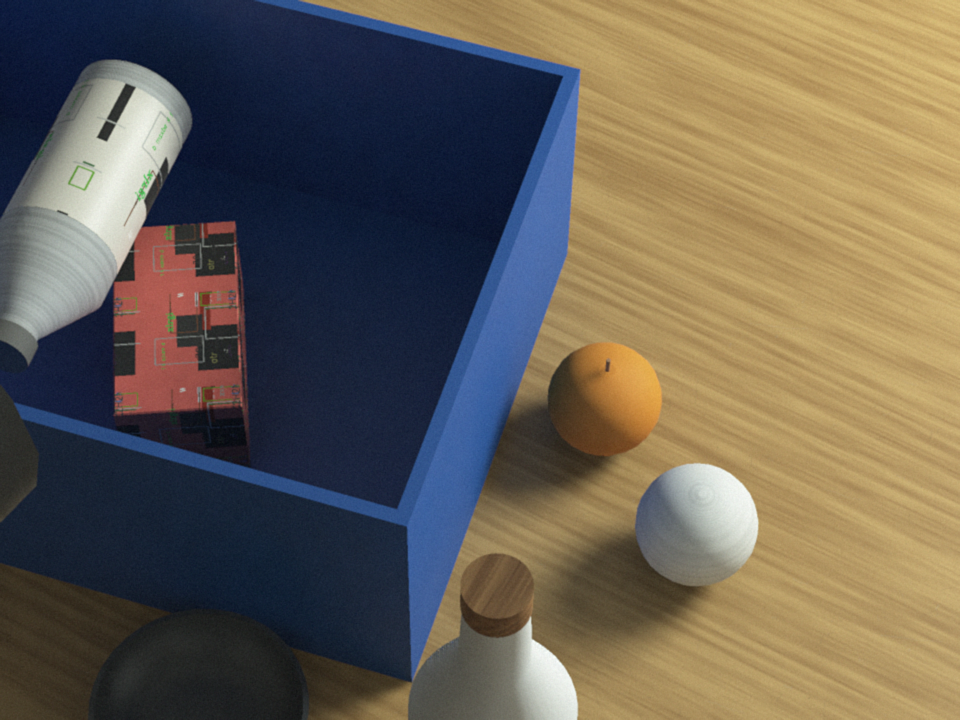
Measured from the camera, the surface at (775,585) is one hundred twenty-nine centimetres away.
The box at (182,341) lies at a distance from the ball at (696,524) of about thirty centimetres.
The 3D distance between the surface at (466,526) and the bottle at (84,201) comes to twenty-eight centimetres.
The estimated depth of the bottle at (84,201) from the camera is one hundred twenty-six centimetres.
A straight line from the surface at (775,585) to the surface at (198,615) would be thirty-two centimetres long.
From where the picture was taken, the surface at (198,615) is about one hundred twenty-five centimetres away.
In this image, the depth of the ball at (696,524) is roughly one hundred twenty-four centimetres.
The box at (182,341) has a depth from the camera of one hundred twenty-nine centimetres.
